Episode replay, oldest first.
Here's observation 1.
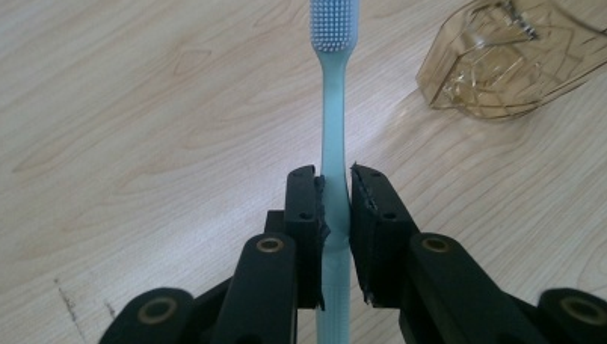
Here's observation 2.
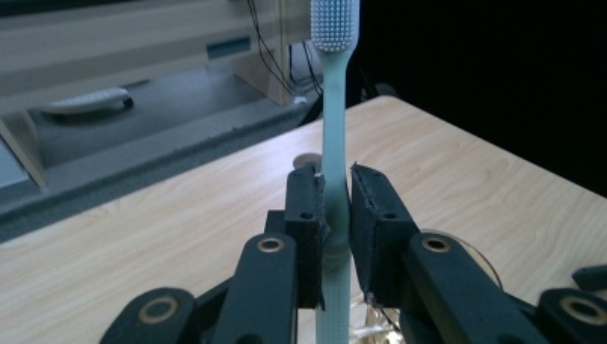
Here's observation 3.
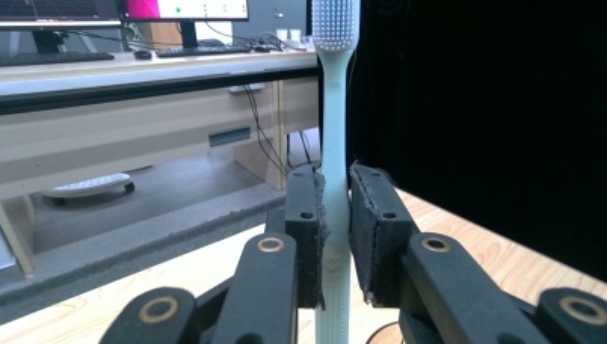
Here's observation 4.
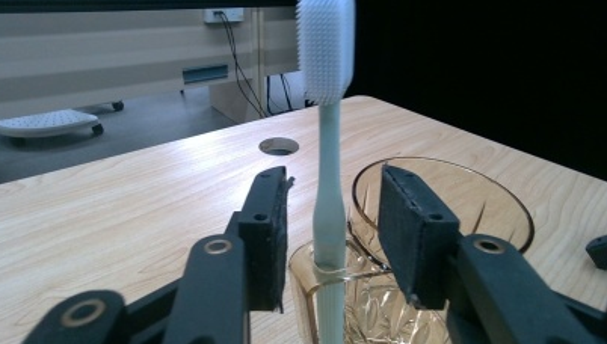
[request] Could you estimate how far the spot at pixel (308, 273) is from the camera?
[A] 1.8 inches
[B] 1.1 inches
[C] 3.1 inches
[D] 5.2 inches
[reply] [D]
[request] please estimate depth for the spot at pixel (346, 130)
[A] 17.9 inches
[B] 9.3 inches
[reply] [A]
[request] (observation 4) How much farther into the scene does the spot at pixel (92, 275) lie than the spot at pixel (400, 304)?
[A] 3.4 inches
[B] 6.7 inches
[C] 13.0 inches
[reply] [A]
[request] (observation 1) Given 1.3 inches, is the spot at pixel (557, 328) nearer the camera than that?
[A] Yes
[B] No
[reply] [B]
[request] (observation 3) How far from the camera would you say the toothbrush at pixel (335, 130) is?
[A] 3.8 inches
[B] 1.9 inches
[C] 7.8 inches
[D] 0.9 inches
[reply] [A]
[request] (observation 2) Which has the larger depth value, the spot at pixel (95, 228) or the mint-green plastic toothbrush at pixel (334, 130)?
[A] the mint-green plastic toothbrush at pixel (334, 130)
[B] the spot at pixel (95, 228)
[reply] [B]
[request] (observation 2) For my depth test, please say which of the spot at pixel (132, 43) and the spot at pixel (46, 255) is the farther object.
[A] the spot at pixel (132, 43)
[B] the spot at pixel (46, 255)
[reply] [A]
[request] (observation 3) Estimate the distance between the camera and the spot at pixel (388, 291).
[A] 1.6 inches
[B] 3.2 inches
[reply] [B]
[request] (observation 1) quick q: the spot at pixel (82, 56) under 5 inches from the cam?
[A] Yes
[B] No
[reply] [B]
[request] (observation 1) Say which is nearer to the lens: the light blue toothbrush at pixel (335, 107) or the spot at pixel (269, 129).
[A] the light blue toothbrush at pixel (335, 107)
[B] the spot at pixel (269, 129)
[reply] [A]
